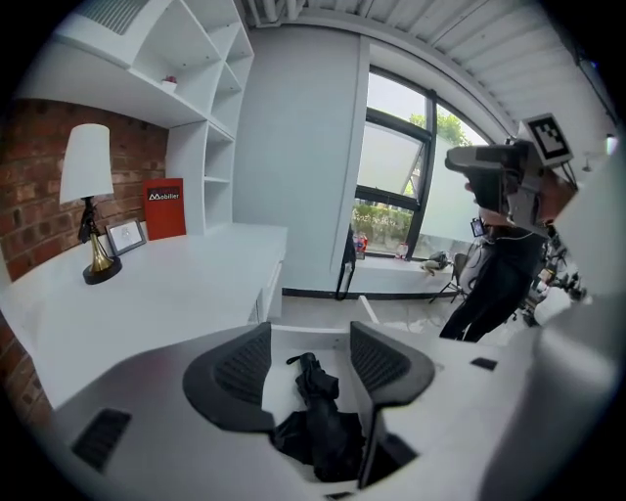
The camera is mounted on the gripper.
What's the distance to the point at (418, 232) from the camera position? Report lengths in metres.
1.623
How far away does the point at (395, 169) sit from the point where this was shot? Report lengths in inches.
58.4
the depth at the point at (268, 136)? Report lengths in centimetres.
93.8
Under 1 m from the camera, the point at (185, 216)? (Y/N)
Y.
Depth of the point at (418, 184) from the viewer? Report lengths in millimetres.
1494
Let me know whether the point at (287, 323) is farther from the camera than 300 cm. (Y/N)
N.
